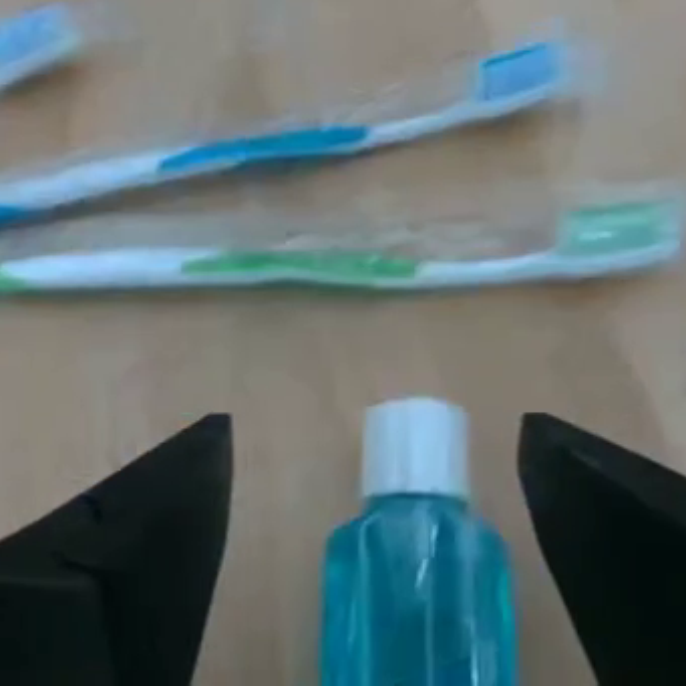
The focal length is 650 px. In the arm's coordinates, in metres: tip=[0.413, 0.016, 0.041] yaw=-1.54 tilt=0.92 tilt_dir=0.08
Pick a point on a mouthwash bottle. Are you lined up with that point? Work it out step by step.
Mouthwash bottle: pixel (415, 546)
Going straight down, the gripper lands at: (375, 466)
Error right in the image ~ 0.006 m
Error up in the image ~ -0.016 m
Image right, in the arm's axes = (cos(yaw), sin(yaw)) = (cos(-1.54), sin(-1.54)) = (0.031, -1.000)
Image up, in the arm's axes = (-sin(yaw), cos(yaw)) = (1.000, 0.031)
Move = error right * image right + error up * image up = 0.006 * (0.031, -1.000) + (-0.016) * (1.000, 0.031) = (-0.016, -0.006) m
Target = tip + move = (0.413, 0.016) + (-0.016, -0.006) = (0.397, 0.010) m
Length of the move = sqrt((-0.016)**2 + (-0.006)**2) = 0.017 m
Lined up (within 0.02 m)? 0.017 < 0.02, so yes
